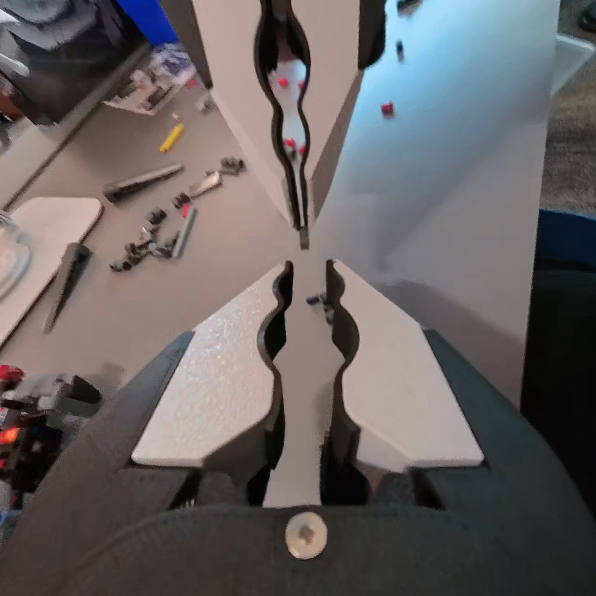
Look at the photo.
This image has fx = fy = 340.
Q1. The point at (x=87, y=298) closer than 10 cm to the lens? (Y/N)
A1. N

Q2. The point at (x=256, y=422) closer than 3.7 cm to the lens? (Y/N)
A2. N

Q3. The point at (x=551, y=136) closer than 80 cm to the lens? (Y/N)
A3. N

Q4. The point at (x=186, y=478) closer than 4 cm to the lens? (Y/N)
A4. N

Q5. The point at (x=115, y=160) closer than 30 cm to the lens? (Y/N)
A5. N

